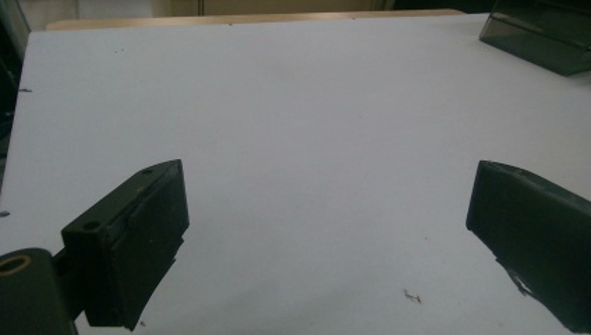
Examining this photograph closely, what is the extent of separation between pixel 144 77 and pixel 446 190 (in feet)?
1.01

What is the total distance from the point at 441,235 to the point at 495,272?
0.115 feet

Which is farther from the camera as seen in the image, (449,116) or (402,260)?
(449,116)

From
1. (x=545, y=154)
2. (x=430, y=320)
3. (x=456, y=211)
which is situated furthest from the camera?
(x=545, y=154)

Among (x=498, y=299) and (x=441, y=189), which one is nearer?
(x=498, y=299)

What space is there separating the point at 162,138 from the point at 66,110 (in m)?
0.10

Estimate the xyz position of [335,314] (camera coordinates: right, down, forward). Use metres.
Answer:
(0.021, 0.074, 0.151)

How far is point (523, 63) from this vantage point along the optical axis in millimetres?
474

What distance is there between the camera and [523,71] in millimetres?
449

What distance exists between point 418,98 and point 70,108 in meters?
0.35

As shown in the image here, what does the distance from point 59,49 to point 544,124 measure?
21.68 inches

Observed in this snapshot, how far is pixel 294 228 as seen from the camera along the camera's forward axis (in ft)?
0.62

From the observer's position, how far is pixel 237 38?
1.412ft

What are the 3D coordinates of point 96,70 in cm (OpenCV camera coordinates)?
(-21.0, -10.3, 31.9)

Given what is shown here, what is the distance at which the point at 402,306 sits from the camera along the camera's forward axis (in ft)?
0.52

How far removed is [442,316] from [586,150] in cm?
26.2

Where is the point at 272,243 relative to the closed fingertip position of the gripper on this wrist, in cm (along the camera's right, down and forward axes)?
(-2.4, 3.9, 6.7)

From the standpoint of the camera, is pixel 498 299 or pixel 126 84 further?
pixel 126 84

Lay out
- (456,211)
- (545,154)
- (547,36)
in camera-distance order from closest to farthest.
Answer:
(456,211) → (545,154) → (547,36)

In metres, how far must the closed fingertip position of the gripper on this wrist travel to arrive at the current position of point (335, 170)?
0.12

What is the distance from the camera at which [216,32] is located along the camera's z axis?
43.9cm

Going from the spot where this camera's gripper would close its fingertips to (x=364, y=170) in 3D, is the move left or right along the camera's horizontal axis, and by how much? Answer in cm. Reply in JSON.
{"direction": "right", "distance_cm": 4.4}

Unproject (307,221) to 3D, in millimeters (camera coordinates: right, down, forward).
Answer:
(9, 35, 194)

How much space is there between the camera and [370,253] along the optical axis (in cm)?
18.0

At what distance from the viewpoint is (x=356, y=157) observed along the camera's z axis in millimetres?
248

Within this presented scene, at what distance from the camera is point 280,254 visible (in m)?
0.17

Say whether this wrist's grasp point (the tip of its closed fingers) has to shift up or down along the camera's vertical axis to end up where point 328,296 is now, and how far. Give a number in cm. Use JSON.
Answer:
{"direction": "down", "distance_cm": 6.1}
